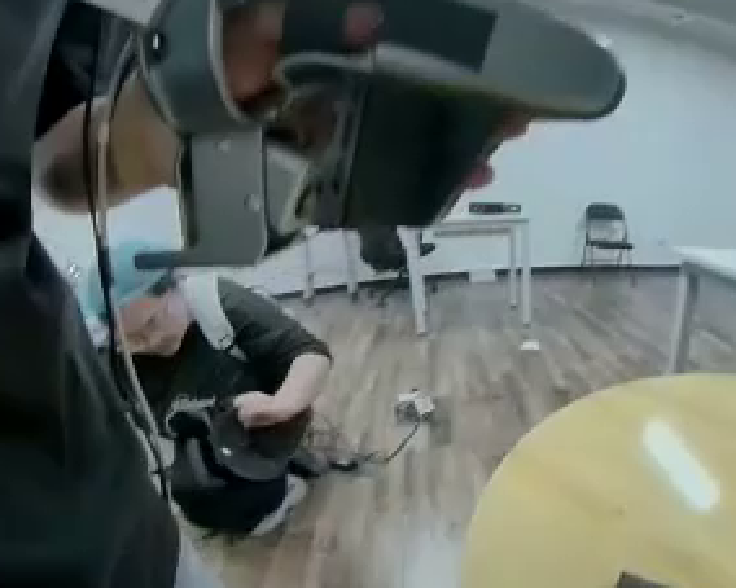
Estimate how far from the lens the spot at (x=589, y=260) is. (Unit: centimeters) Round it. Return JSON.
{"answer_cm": 407}
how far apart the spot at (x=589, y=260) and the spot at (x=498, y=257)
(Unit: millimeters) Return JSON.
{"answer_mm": 1058}
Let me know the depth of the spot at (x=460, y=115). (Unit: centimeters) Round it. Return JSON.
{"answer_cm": 15}
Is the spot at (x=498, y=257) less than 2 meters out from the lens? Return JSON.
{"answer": false}
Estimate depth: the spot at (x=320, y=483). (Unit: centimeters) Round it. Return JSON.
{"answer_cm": 146}
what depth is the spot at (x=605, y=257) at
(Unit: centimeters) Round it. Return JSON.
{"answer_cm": 403}
